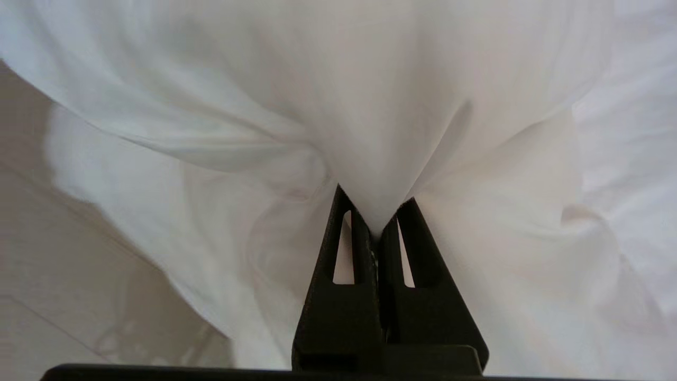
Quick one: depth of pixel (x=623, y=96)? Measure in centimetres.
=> 32.6cm
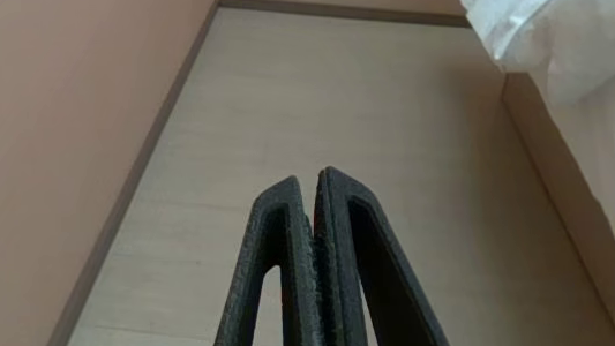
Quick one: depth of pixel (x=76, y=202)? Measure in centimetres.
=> 111.0cm
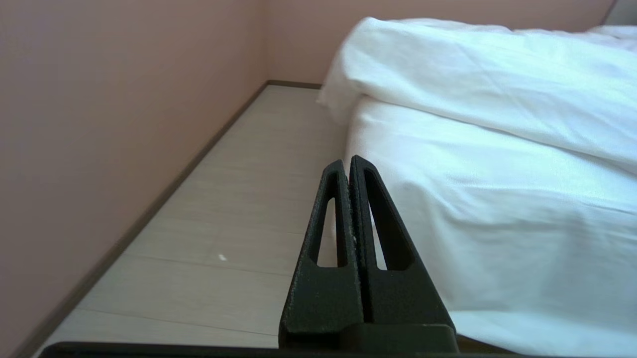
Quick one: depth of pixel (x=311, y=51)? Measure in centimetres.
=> 247.0cm
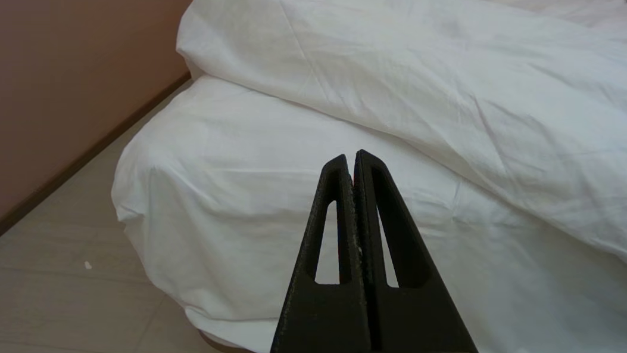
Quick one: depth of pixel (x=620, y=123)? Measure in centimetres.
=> 36.9cm
